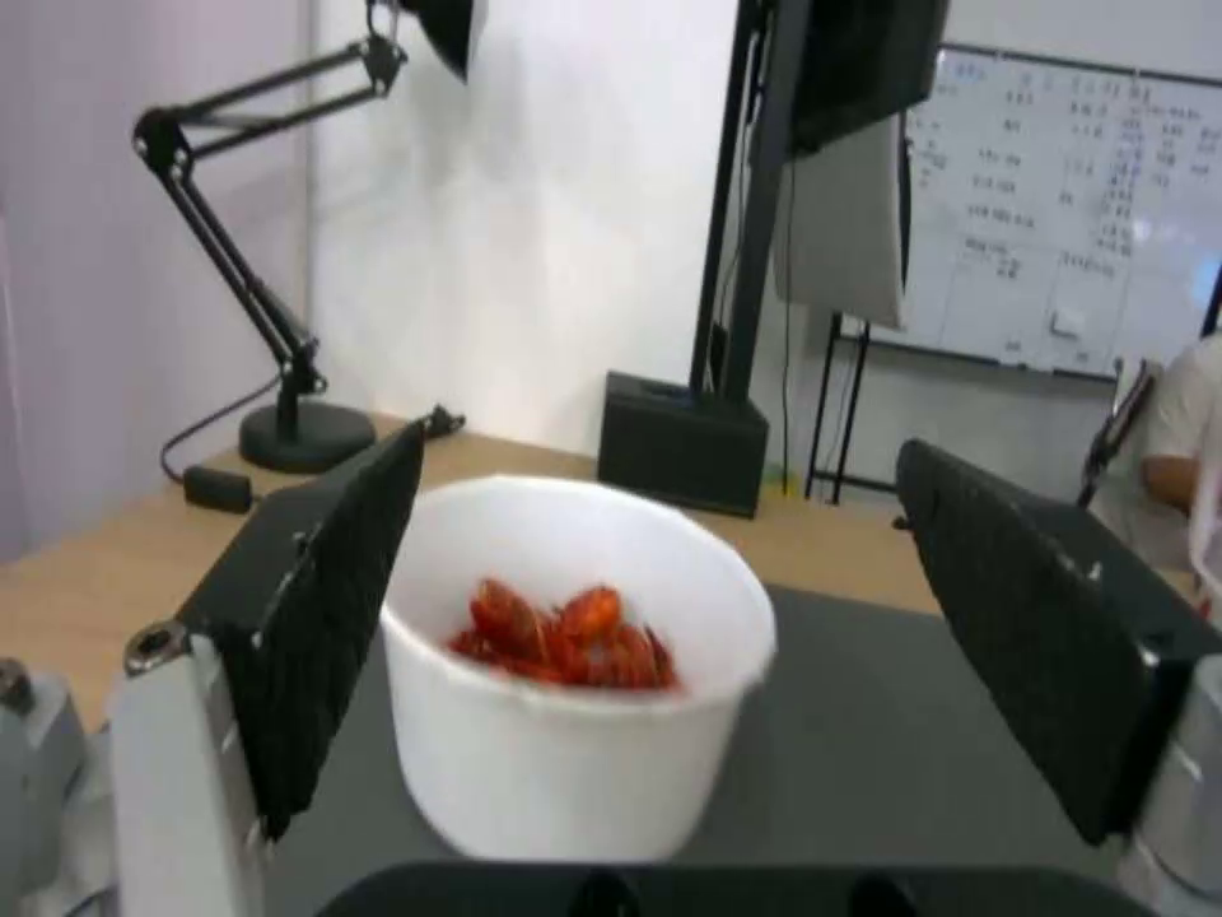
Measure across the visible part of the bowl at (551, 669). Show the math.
Actual size ~ 18.5 cm
Opposite edges: (388, 664), (763, 676)
Size in pixels = sqrt((763 - 388)**2 + (676 - 664)**2) = 375 px
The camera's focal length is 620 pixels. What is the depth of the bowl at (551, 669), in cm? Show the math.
Depth = focal length * actual size / size in pixels = 620 * 18.5 / 375 = 30.6 cm
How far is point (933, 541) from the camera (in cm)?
11.6
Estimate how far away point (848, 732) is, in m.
0.45
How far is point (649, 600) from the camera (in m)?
0.45
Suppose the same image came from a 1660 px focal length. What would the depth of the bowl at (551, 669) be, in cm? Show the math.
Depth = focal length * actual size / size in pixels = 1660 * 18.5 / 375 = 81.9 cm
